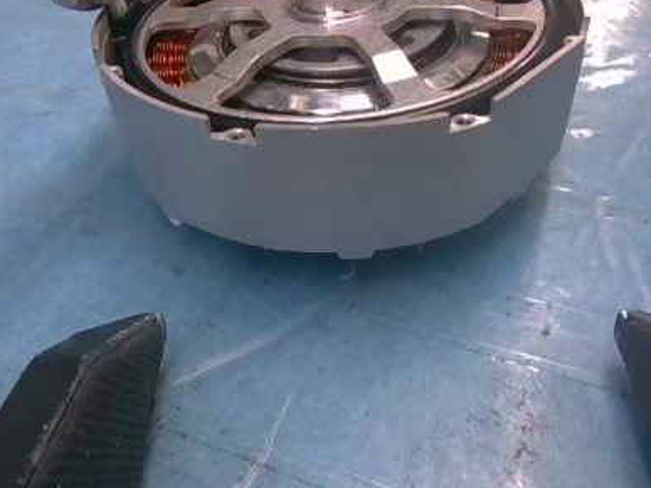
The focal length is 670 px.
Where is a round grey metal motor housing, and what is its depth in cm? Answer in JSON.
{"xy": [349, 184], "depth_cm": 10.1}
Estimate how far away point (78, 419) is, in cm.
7.4
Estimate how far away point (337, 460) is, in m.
0.10
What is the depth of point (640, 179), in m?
0.14
